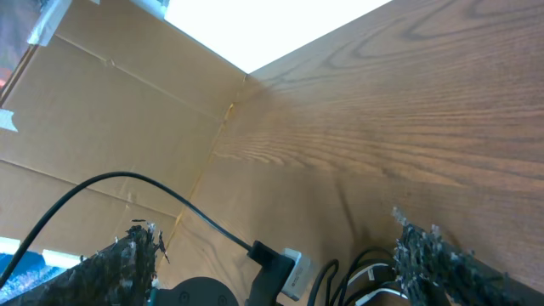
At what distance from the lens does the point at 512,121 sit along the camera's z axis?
26.8cm

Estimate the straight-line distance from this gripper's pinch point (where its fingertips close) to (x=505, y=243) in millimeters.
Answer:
248

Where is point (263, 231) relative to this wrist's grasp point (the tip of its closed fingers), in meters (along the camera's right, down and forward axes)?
(-0.010, 0.119, 0.436)

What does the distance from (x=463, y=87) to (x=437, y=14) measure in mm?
155

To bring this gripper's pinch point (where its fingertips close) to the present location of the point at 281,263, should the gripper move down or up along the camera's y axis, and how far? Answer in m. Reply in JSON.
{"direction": "down", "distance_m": 0.079}

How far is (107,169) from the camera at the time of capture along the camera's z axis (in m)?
0.874

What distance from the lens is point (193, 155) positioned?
1002 mm

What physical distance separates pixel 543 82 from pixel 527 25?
79mm

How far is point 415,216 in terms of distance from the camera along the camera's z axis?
1.003 ft

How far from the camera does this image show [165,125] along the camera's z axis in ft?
3.122

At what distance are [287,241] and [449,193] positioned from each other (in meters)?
0.259

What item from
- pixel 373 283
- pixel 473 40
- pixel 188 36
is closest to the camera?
pixel 373 283

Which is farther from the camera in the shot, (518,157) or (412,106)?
(412,106)

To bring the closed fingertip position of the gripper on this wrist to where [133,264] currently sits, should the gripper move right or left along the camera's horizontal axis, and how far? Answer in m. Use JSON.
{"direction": "left", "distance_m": 0.040}

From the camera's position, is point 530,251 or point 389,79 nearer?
point 530,251

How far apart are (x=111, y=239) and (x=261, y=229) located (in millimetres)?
620

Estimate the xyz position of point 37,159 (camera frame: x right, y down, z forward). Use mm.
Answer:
(-670, 23, 790)

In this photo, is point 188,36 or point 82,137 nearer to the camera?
point 82,137

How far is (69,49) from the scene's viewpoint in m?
0.818

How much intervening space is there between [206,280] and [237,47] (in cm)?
86.3

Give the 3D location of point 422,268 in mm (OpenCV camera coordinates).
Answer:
(45, 34, 80)

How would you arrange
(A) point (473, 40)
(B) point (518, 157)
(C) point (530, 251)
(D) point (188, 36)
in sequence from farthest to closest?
(D) point (188, 36) > (A) point (473, 40) > (B) point (518, 157) > (C) point (530, 251)

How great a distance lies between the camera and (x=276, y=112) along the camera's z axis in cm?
71.9

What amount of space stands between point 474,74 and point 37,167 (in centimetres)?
103.4

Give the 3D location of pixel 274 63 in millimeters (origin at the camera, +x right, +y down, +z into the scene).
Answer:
(16, -288, 903)

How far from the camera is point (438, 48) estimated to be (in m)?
0.380

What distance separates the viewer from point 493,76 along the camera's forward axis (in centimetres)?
30.2
